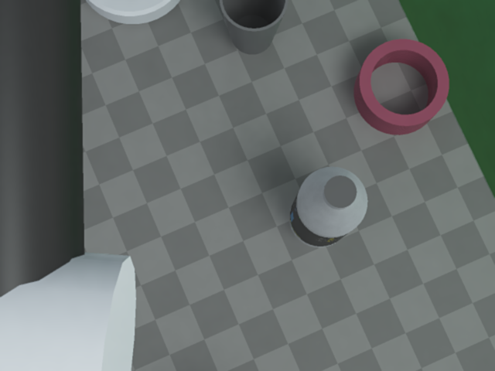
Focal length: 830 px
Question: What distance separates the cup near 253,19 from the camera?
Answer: 99.6 cm

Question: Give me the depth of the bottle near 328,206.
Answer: 78.1 cm

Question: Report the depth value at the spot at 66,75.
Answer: 38.2 cm

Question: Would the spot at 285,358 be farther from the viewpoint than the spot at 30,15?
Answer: yes

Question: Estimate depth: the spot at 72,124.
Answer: 38.8 cm

